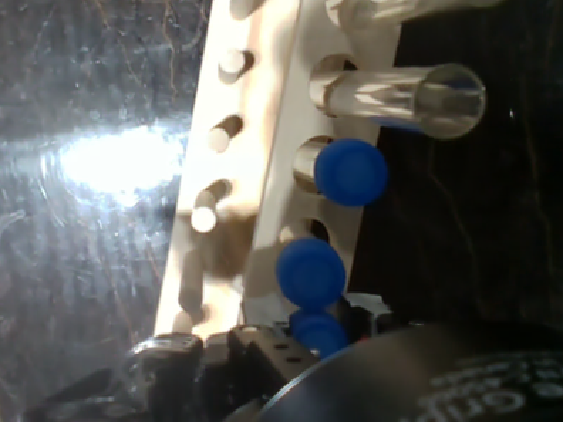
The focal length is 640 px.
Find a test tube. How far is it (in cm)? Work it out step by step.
Pixel: (428, 101)
Endpoints: (402, 68), (402, 127)
Span in pixels = 127 − 68 = 59 px
Physical span ≈ 1.4 cm
Depth = focal length × physical span / span in pixels = 640 × 1.4 / 59 = 15.2 cm
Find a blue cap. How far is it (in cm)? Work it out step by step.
Pixel: (350, 166)
Endpoints: (314, 173), (387, 173)
Span in pixels = 387 − 314 = 73 px
Physical span ≈ 2.1 cm
Depth = focal length × physical span / span in pixels = 640 × 2.1 / 73 = 18.4 cm
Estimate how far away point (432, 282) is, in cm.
31.1
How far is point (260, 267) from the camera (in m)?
0.214
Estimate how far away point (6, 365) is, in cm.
31.2
